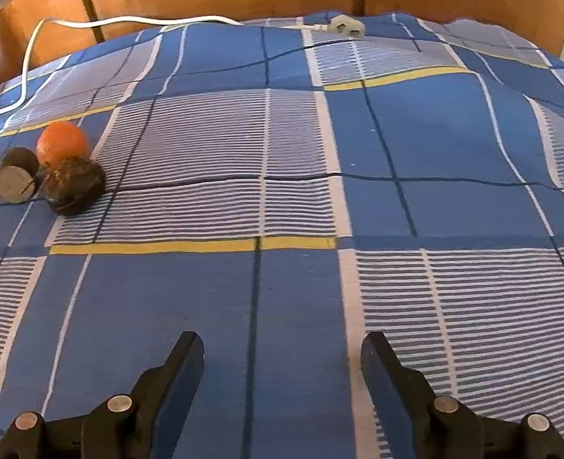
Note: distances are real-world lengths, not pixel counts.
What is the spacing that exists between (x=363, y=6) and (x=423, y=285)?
0.42m

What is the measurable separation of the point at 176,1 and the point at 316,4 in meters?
0.19

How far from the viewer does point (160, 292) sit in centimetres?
14.5

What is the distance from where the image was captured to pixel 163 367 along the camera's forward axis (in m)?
0.09

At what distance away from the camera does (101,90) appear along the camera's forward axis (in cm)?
28.9

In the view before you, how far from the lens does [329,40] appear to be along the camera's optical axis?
25.9 cm

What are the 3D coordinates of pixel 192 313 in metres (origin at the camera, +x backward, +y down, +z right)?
(-0.138, 0.036, -0.039)

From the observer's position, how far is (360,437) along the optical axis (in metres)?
0.10

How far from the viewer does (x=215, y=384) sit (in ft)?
0.38

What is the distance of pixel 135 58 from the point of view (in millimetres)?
329

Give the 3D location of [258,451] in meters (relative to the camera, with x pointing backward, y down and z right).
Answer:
(-0.098, 0.076, -0.008)

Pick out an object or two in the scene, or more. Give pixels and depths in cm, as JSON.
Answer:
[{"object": "plug", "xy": [346, 27], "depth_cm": 30.1}]

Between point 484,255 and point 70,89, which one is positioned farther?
point 70,89

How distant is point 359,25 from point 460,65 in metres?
0.12

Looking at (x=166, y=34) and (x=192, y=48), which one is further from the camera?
(x=166, y=34)

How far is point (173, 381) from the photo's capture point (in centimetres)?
8.4

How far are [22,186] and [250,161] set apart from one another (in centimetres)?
17.0
